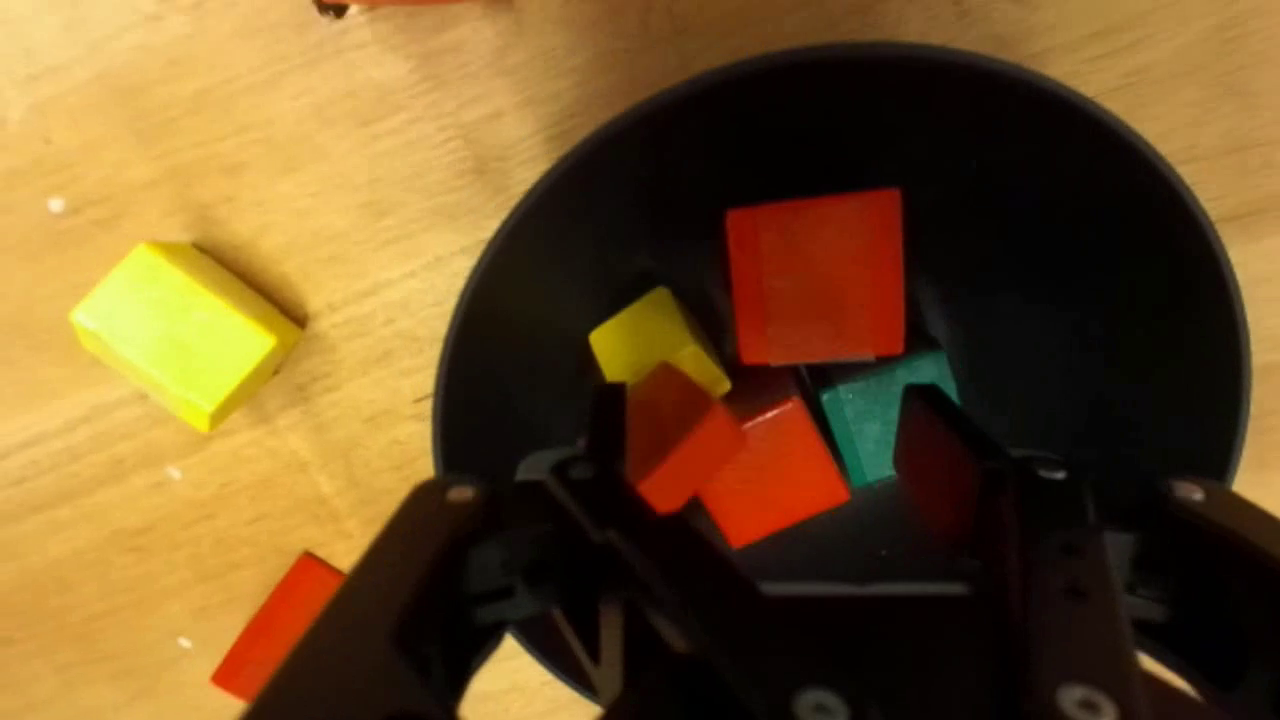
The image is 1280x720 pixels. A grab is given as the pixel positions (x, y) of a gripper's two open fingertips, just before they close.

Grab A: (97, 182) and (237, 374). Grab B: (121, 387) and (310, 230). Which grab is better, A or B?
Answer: B

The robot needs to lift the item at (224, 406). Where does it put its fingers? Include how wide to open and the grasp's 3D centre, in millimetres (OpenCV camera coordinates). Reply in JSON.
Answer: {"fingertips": [[115, 244], [309, 390]], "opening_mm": 64, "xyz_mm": [-122, -12, 210]}

